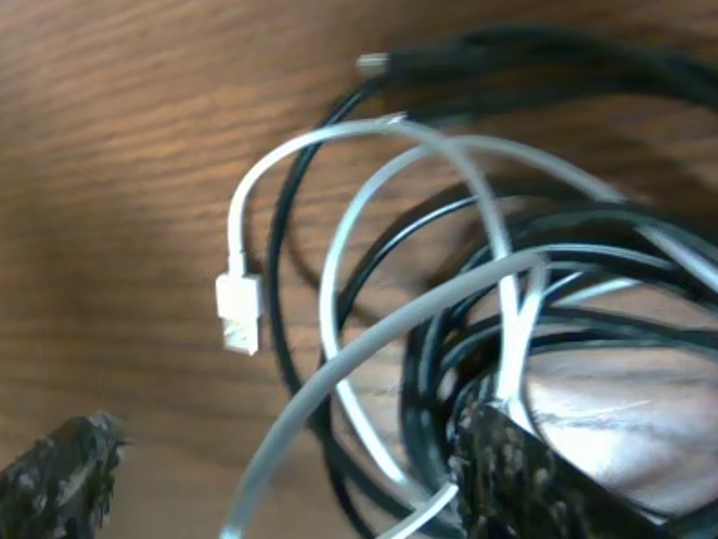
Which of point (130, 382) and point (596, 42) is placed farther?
point (130, 382)

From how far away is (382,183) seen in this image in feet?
0.578

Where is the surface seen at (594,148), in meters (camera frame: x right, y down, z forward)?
(0.058, -0.031, 0.159)

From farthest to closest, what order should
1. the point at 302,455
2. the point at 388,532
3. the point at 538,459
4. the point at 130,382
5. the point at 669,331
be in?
the point at 130,382 → the point at 302,455 → the point at 388,532 → the point at 669,331 → the point at 538,459

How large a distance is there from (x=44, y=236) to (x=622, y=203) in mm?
202

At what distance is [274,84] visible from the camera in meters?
0.183

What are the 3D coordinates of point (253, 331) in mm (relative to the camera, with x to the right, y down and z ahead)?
(-36, 21, 198)

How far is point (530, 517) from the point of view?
70 millimetres

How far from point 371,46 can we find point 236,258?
78 millimetres

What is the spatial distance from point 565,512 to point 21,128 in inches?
9.22

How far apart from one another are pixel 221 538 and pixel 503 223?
0.149 metres

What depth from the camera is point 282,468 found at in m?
0.202

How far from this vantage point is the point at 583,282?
0.157 metres

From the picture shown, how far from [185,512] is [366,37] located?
0.589 feet

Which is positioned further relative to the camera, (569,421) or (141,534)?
(141,534)

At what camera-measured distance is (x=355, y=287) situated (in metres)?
0.181

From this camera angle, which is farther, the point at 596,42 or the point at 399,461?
the point at 399,461

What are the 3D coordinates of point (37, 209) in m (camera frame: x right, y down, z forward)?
(-0.130, -0.024, 0.223)

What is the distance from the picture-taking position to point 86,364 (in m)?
0.225

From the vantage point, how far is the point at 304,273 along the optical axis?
189 millimetres

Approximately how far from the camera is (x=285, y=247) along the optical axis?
7.47 inches

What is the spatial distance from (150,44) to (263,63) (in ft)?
0.149

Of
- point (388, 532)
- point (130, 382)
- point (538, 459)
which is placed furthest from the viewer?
point (130, 382)
